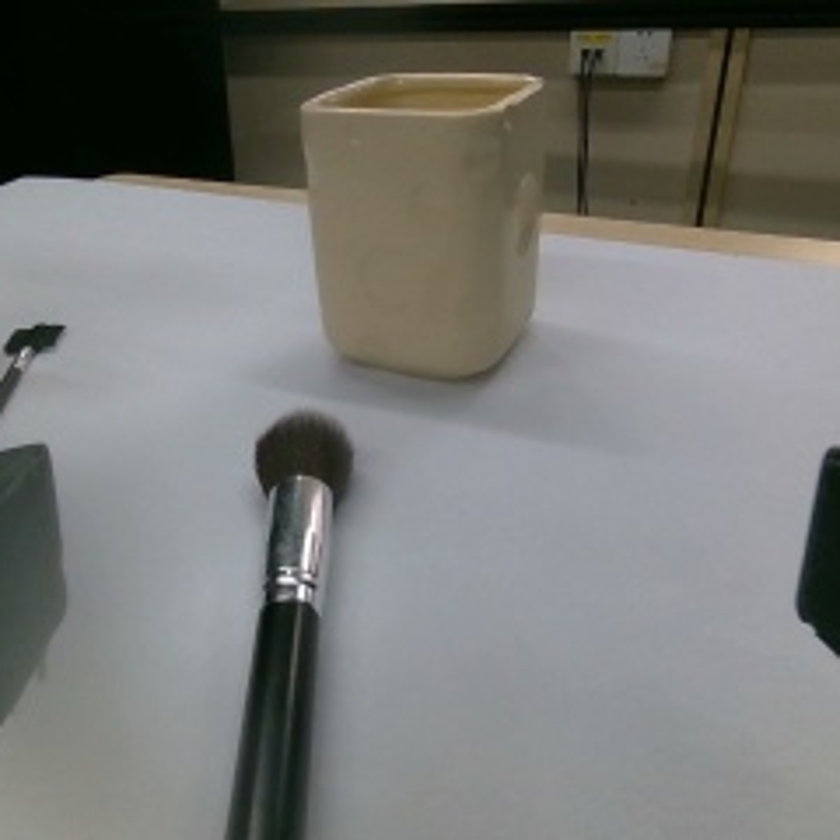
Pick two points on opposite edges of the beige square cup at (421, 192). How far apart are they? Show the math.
True size: about 13.2 cm
Opposite edges: (421, 75), (421, 372)
Apparent size = 372 - 75 = 297 px
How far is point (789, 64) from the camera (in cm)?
125.9
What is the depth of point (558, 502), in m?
0.250
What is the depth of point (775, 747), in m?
0.171
